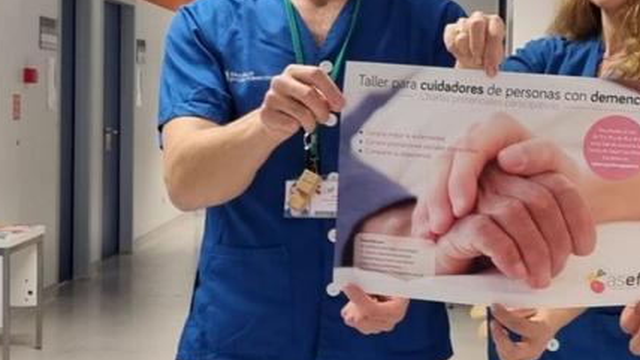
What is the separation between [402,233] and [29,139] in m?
6.51

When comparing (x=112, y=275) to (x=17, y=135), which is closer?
(x=17, y=135)

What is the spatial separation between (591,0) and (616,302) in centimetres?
62

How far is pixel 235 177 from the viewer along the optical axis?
5.16 ft

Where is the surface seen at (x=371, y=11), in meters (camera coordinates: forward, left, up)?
(1.80, -0.09, 0.28)

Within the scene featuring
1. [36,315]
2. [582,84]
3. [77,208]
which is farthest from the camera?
[77,208]

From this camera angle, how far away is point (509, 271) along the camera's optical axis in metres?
1.41

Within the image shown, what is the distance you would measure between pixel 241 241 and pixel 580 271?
0.57 m

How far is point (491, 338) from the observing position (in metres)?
1.70

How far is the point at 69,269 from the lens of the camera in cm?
906

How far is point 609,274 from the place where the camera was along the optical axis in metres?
1.42

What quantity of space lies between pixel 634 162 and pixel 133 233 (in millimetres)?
9668

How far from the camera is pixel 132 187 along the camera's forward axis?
1063 centimetres

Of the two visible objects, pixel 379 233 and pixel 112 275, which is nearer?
pixel 379 233

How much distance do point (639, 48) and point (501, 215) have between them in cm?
50

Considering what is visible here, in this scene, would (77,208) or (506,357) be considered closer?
(506,357)

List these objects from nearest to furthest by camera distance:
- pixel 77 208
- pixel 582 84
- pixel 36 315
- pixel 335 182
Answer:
pixel 582 84
pixel 335 182
pixel 36 315
pixel 77 208

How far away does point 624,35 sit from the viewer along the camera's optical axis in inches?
70.2

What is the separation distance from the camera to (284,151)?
1.73 m

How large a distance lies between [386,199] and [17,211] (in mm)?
6294

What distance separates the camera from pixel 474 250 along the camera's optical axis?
1.42 m

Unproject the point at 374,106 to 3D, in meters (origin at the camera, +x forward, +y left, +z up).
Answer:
(1.40, -0.07, 0.09)

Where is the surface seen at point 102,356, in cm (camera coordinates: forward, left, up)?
(620, 119, -97)
